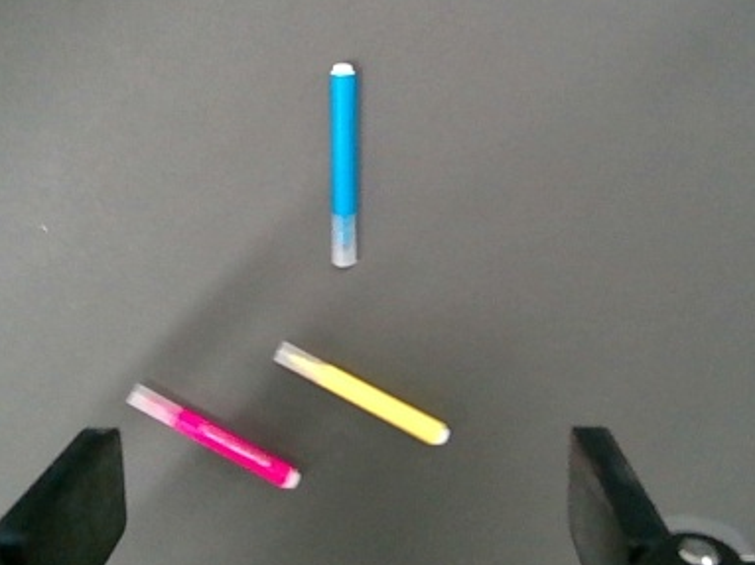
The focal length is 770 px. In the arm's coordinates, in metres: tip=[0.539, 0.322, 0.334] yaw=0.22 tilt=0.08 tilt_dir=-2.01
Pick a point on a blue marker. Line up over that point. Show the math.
Blue marker: at (343, 83)
Where the gripper would land: (387, 181)
Gap right in the image ≈ -0.025 m
Gap up in the image ≈ 0.066 m
Image right, in the arm's axes = (cos(yaw), sin(yaw)) = (cos(0.22), sin(0.22)) = (0.976, 0.218)
Image up, in the arm's axes = (-sin(yaw), cos(yaw)) = (-0.218, 0.976)
Move = gap right * image right + gap up * image up = -0.025 * (0.976, 0.218) + 0.066 * (-0.218, 0.976) = (-0.039, 0.059) m
Goal = tip + move = (0.539, 0.322) + (-0.039, 0.059) = (0.500, 0.381) m
Distance to move = sqrt((-0.039)^2 + 0.059^2) = 0.071 m
Already lined up (within 0.02 m)? 0.071 >= 0.02, so no
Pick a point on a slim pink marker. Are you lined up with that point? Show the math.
Slim pink marker: at (190, 424)
Where the gripper would land: (387, 181)
Gap right in the image ≈ -0.140 m
Gap up in the image ≈ -0.173 m
Image right, in the arm's axes = (cos(yaw), sin(yaw)) = (cos(0.22), sin(0.22)) = (0.976, 0.218)
Image up, in the arm's axes = (-sin(yaw), cos(yaw)) = (-0.218, 0.976)
Move = gap right * image right + gap up * image up = -0.140 * (0.976, 0.218) + (-0.173) * (-0.218, 0.976) = (-0.099, -0.199) m
Goal = tip + move = (0.539, 0.322) + (-0.099, -0.199) = (0.440, 0.123) m
Distance to move = sqrt((-0.099)^2 + (-0.199)^2) = 0.222 m
Lined up (within 0.02 m)? 0.222 >= 0.02, so no
